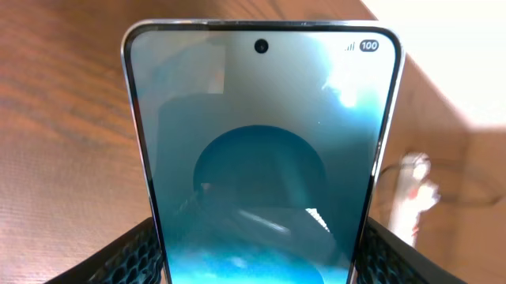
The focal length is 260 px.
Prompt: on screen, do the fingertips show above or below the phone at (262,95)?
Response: below

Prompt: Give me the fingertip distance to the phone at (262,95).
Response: 2.1 inches

